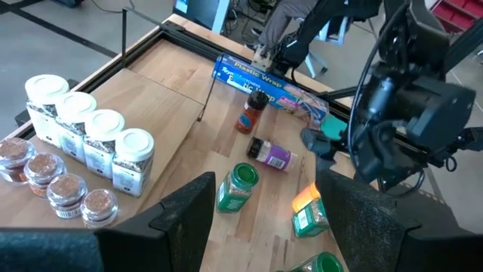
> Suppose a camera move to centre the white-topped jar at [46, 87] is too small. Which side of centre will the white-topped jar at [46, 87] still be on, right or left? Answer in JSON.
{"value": "left"}
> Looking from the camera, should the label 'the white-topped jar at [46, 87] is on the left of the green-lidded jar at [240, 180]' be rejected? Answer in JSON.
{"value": "no"}
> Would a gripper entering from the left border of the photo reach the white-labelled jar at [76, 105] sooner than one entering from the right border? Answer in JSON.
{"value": "yes"}
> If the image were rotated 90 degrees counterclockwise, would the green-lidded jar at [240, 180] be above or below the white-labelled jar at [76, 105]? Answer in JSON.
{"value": "above"}
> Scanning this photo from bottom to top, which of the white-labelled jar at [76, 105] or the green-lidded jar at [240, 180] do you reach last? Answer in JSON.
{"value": "the white-labelled jar"}
